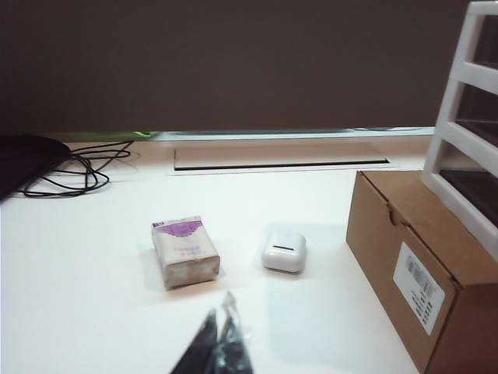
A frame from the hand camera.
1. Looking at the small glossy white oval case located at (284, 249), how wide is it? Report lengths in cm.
4.2 centimeters
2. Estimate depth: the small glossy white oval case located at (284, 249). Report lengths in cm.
34.9 centimeters
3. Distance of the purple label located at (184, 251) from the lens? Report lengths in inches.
13.2 inches
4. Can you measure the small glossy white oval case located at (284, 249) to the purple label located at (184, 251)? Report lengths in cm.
9.7 centimeters
